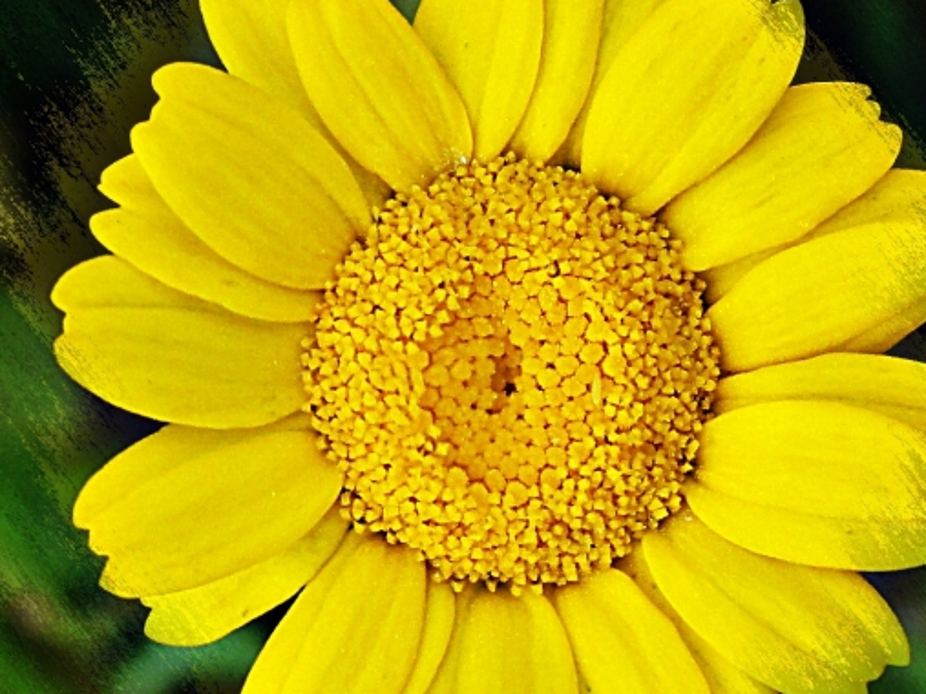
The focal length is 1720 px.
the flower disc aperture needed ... 1.8 centimeters
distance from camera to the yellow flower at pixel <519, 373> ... 7.5 centimeters
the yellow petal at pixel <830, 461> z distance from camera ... 7.3 centimeters
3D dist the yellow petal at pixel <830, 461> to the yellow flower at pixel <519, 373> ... 1.4 centimeters
